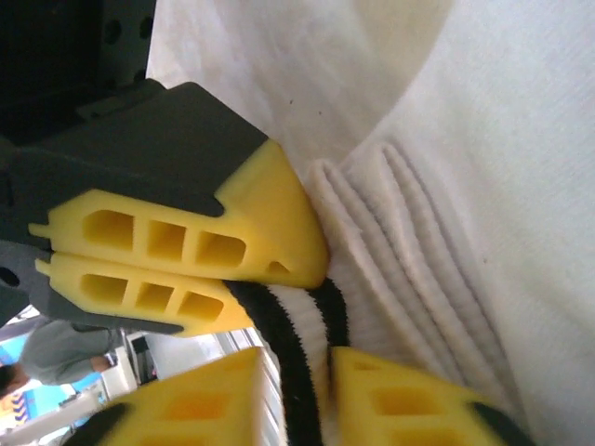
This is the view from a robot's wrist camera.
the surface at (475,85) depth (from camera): 3.0 in.
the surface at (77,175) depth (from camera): 2.7 in.
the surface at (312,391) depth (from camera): 3.2 in.
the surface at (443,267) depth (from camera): 3.6 in.
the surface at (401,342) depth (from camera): 3.9 in.
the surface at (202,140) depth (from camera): 3.4 in.
